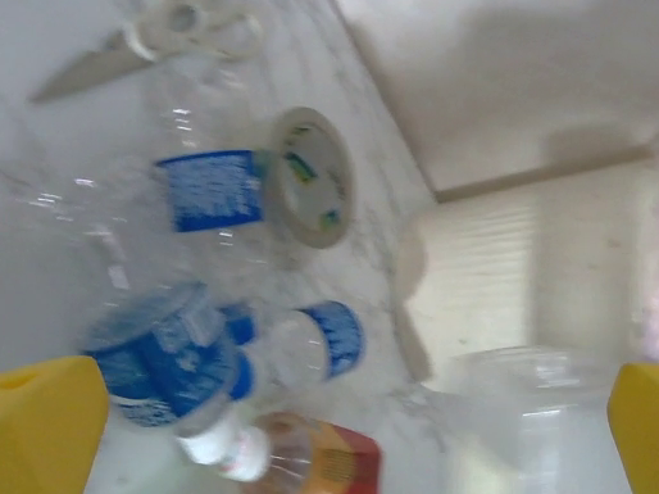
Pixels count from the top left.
If the gripper's shell got scuffed by the scissors, which side, right or left in the camera's view, would the scuff least likely be on? -> right
Is the statement 'the scissors is to the right of the gripper, as the camera sees it' true or false? -> false
